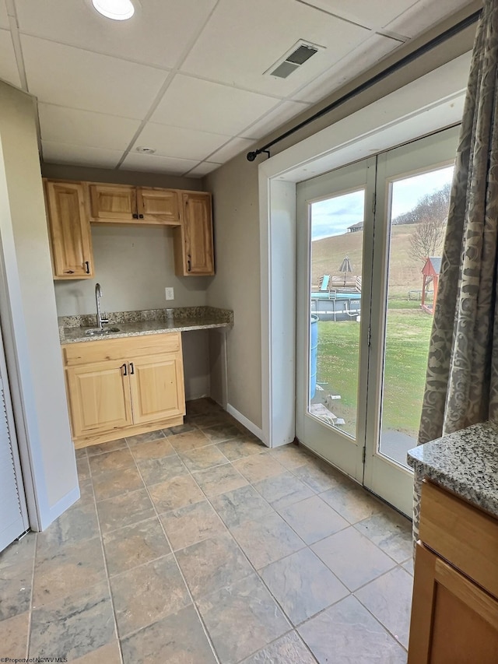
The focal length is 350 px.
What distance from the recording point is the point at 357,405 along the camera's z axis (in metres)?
2.24

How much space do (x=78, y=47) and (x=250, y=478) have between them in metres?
2.49

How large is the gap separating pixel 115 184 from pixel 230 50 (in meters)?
1.89

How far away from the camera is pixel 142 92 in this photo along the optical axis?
1.80 metres

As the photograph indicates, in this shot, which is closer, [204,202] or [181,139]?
[181,139]

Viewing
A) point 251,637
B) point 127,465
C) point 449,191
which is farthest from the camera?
point 127,465

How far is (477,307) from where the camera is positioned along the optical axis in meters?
1.15

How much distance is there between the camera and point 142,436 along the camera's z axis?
10.2 ft

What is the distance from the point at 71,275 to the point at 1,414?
1.49m

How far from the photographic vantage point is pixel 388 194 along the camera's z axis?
1.86 metres

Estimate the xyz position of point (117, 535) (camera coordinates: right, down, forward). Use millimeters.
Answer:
(-725, 1120, 1923)

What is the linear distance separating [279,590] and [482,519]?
1.15 meters

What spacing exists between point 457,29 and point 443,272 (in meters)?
0.88

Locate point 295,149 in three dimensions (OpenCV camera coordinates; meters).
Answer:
(0.28, -1.11, 2.13)

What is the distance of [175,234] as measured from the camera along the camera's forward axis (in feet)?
11.6

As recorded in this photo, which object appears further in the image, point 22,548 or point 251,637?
point 22,548

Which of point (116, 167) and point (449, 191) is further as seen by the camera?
point (116, 167)

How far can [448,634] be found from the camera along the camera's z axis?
87cm

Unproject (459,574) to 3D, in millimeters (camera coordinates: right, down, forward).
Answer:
(496, 570, 824)

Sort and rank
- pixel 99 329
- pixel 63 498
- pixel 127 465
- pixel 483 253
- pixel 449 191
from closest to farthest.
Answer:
pixel 483 253 < pixel 449 191 < pixel 63 498 < pixel 127 465 < pixel 99 329

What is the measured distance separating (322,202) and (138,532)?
91.1 inches

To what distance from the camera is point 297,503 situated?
7.02ft

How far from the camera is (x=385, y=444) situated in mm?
2072
